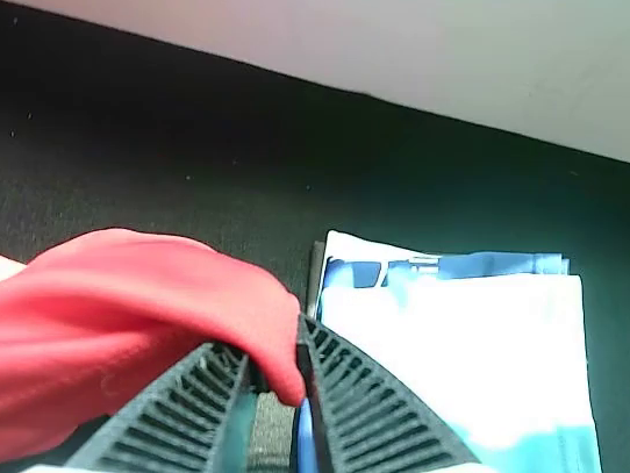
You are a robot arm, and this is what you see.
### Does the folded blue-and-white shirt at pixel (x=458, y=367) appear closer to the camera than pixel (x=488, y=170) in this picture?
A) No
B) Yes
B)

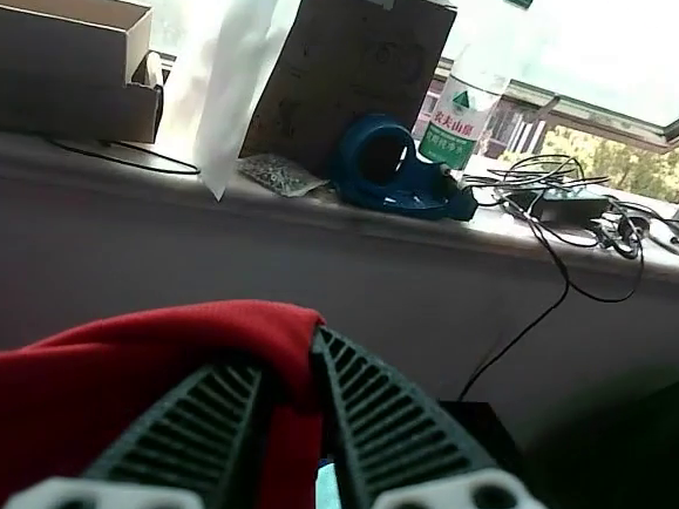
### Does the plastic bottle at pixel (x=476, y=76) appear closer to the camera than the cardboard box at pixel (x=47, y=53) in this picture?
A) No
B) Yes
A)

